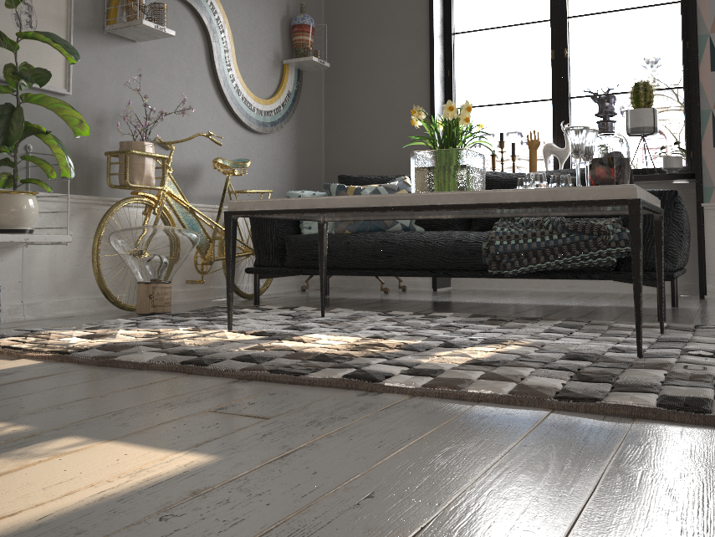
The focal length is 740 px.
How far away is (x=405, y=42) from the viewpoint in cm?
558

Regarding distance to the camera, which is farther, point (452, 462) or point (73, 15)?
point (73, 15)

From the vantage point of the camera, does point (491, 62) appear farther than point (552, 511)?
Yes

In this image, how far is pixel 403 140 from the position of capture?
5612 mm

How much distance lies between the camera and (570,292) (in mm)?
5320

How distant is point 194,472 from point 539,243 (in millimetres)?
2577

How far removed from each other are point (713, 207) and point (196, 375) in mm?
3830

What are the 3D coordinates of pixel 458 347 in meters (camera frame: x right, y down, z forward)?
(0.32, 0.24, 2.35)

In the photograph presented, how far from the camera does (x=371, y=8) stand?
570cm

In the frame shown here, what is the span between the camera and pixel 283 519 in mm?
942

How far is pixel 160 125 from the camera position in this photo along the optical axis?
13.9ft

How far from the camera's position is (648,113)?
4.76m

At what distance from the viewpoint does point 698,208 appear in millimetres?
4674

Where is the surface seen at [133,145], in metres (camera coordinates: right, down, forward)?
(-1.15, -0.63, 3.74)

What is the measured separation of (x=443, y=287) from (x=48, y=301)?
295 cm

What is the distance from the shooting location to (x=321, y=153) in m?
5.91

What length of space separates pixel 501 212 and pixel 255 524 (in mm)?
1948

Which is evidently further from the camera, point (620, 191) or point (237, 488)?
point (620, 191)

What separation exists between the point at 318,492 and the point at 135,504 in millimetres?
240

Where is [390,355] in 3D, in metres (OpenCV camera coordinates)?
(0.10, 0.25, 2.15)

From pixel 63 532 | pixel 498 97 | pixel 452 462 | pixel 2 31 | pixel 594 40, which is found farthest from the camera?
pixel 498 97

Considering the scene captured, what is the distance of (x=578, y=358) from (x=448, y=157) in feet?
2.90

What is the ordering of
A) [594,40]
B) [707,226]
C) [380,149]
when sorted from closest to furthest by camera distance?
1. [707,226]
2. [380,149]
3. [594,40]
